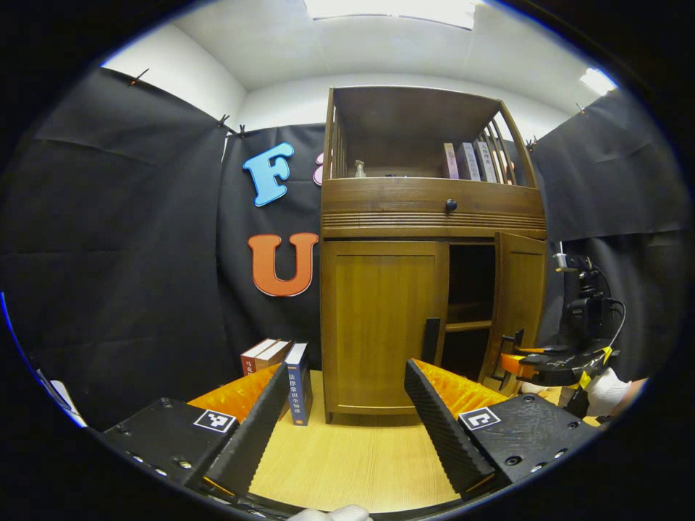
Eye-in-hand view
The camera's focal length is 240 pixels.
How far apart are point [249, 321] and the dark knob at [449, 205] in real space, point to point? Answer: 37 in
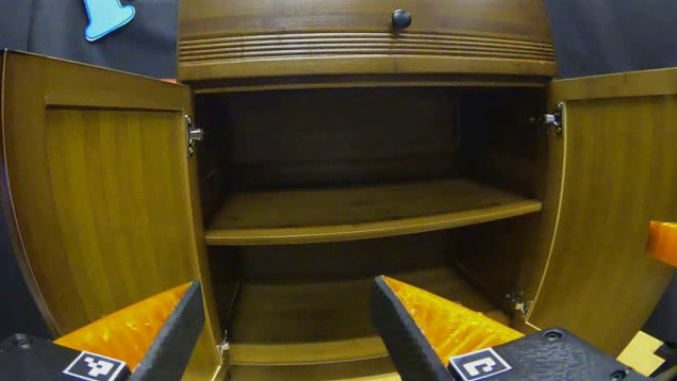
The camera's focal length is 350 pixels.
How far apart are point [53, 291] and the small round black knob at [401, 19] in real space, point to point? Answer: 17 in
